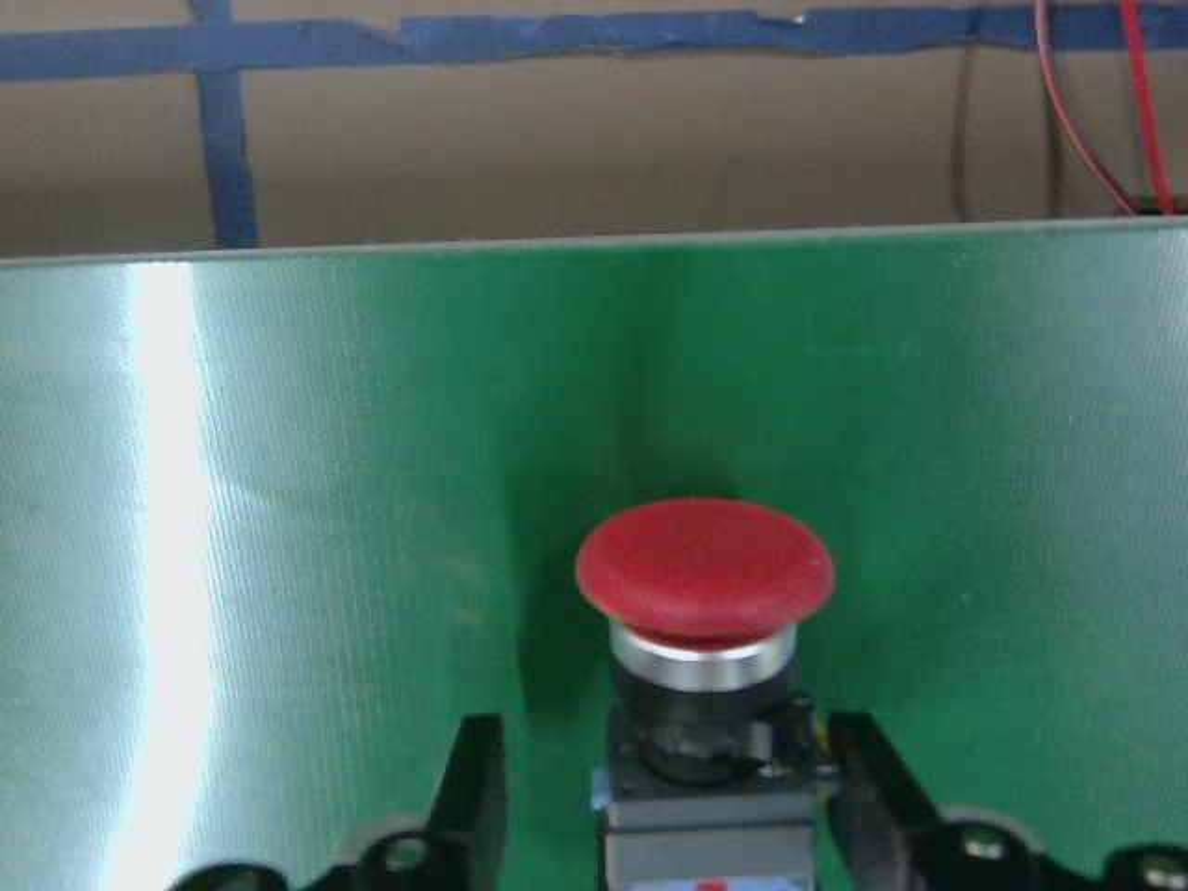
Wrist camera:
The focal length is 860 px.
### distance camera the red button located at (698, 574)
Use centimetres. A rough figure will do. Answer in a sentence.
From where the picture was taken, the red button located at (698, 574) is about 12 cm away.

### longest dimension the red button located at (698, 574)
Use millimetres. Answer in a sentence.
The actual length of the red button located at (698, 574) is close to 38 mm.

